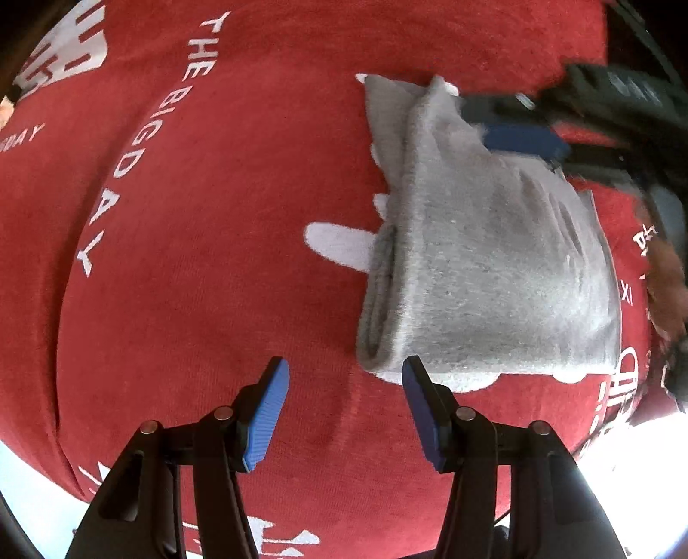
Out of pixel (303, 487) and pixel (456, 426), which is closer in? pixel (456, 426)
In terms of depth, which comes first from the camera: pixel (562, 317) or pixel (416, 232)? pixel (416, 232)
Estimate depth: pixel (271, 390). around 92 mm
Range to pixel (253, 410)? around 77 mm
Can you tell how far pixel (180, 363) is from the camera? around 130 mm
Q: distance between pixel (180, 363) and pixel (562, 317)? around 326 mm
